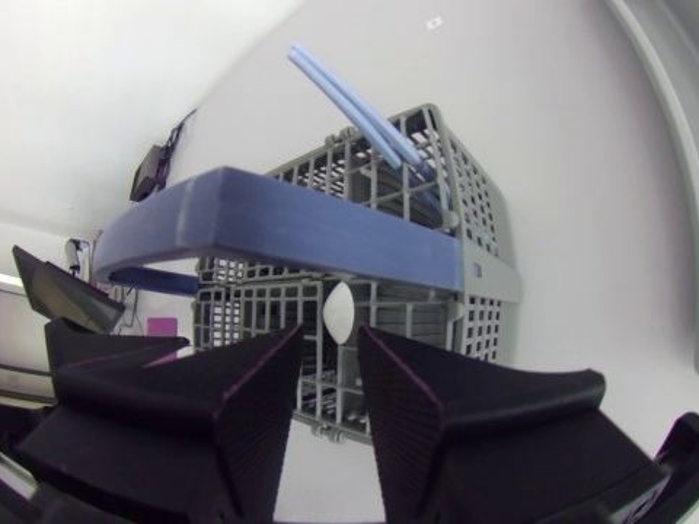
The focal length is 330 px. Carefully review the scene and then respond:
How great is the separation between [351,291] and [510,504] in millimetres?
104

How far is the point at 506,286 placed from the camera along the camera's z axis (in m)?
0.157

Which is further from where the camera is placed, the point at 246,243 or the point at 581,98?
the point at 581,98

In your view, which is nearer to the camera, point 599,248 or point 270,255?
point 270,255

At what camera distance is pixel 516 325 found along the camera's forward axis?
20.1cm

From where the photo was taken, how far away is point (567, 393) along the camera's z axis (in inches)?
1.60

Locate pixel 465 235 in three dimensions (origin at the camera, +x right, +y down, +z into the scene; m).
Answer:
(0.042, -0.010, 0.116)

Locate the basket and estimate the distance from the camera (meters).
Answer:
(449, 304), 0.111 meters

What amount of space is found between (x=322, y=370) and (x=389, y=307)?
0.046 meters

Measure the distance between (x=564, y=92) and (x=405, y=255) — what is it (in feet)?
0.726

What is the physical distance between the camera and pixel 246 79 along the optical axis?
1.882 feet

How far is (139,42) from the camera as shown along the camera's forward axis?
50.8 centimetres

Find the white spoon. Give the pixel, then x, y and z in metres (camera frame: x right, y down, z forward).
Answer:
(337,309), at (-0.005, 0.020, 0.136)

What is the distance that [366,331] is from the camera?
95mm

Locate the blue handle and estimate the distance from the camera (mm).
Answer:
(305, 232), 68 mm

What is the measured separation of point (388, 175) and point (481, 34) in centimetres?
23.1

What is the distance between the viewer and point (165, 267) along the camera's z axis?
70.0 cm

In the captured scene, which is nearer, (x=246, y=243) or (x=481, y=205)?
(x=246, y=243)

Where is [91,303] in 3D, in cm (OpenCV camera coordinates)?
(-71.2, 12.6, 71.0)

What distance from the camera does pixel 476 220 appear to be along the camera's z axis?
143 mm
